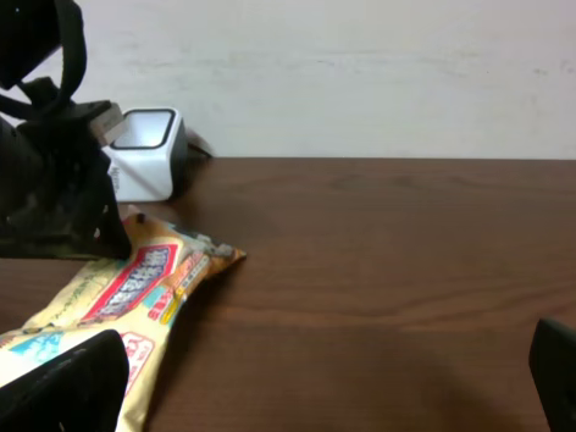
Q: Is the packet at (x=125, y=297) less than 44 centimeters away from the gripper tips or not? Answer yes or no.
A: yes
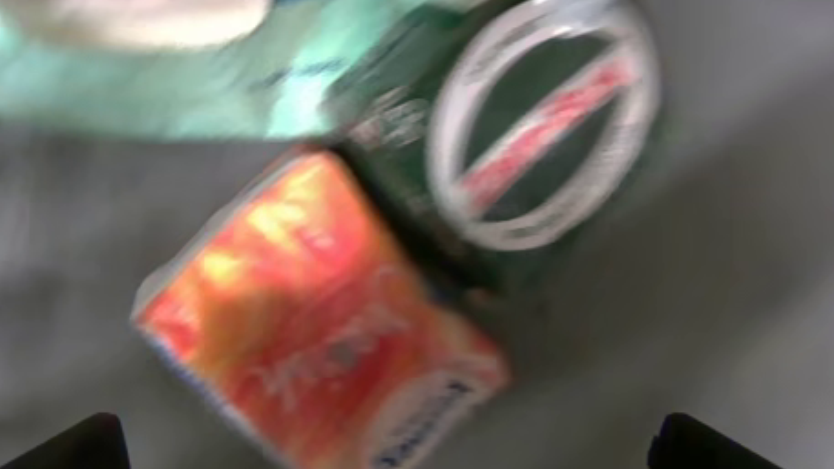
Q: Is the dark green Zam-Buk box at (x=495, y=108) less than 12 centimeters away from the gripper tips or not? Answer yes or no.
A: yes
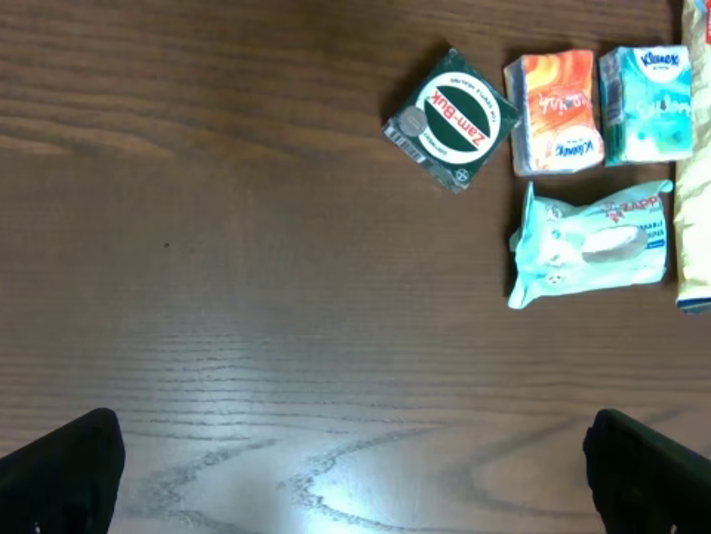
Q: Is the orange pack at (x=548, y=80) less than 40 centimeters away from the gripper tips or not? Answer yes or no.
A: yes
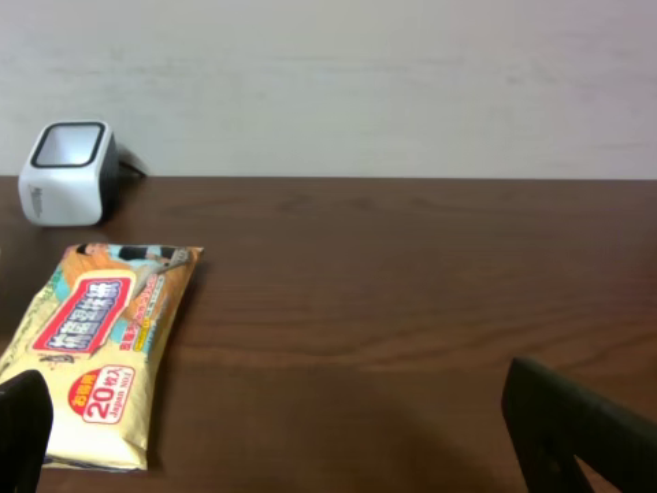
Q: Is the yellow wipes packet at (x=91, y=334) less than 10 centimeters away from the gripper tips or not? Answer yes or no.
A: no
